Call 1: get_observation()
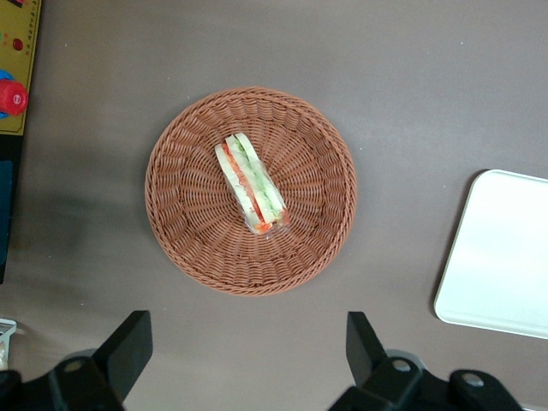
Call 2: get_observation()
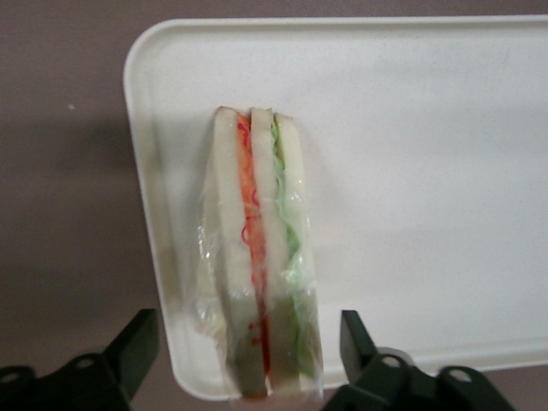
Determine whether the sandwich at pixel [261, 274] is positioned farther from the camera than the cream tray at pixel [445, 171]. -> Nope
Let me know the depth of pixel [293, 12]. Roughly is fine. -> Depth: 7 inches.
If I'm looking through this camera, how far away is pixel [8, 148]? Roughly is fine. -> Close to 8 inches.
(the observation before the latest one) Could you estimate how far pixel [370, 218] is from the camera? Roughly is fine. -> It's about 21 inches away.
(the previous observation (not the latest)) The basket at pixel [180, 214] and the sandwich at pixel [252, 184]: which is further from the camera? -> I think the basket.
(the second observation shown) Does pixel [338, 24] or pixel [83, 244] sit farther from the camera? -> Probably pixel [83, 244].
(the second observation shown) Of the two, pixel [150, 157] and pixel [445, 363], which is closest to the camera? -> Pixel [150, 157] is closest.
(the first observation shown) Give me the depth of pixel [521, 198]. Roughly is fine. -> 21 inches.
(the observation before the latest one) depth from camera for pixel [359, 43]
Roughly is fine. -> It's roughly 19 inches from the lens.
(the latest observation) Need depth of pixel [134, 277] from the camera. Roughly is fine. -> I'd say 9 inches.
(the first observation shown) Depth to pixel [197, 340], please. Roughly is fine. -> It's roughly 22 inches from the lens.
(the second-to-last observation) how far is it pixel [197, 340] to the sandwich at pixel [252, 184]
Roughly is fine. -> Around 12 inches, point to point.
